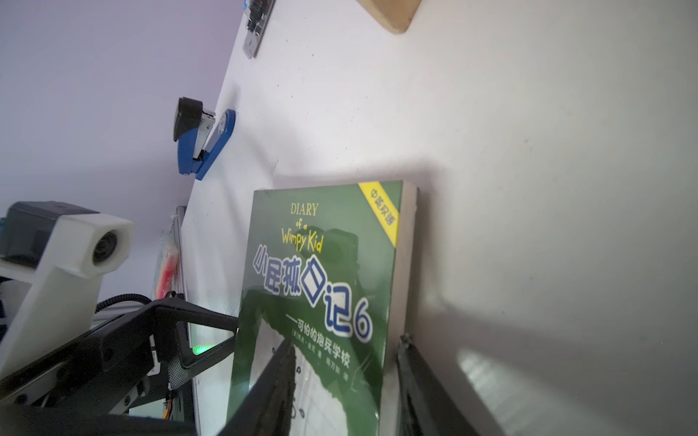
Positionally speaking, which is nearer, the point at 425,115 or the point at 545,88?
the point at 545,88

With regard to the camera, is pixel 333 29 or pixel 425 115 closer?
pixel 425 115

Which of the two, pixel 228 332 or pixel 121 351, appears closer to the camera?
pixel 121 351

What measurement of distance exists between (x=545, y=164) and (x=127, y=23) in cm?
54.8

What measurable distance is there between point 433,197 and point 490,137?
28 millimetres

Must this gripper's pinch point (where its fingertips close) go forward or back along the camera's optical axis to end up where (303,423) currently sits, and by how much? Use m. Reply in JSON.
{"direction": "forward", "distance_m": 0.021}

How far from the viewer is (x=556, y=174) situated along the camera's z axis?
7.0 centimetres

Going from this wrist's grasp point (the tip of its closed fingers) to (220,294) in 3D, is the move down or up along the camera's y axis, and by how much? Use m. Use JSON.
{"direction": "down", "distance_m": 0.036}

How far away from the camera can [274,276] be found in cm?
15.3

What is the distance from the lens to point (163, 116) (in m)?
0.452

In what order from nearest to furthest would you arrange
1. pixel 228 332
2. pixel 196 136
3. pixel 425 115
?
pixel 425 115
pixel 228 332
pixel 196 136

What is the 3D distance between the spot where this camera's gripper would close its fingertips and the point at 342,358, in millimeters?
9

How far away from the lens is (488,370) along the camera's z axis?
0.078 m

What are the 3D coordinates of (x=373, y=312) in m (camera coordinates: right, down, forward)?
(0.012, 0.035, 0.094)

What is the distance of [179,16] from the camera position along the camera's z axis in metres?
0.388

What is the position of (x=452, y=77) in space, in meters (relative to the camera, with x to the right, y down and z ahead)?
(0.044, -0.051, 0.097)

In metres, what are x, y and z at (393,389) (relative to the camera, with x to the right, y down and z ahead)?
(0.019, 0.061, 0.090)

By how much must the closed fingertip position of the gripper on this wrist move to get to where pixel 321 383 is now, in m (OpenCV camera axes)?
(-0.010, 0.021, 0.015)

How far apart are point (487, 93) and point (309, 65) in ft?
0.473

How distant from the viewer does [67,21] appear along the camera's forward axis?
1.111ft

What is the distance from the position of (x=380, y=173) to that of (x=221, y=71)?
46.4cm

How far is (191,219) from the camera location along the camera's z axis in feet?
1.474

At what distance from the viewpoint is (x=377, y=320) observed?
0.092 meters

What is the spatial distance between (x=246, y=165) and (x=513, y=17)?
9.82 inches

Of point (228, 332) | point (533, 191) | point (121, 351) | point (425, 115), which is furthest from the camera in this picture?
point (228, 332)

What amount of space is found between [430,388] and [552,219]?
56 mm

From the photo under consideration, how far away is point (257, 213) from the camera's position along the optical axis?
0.184 metres
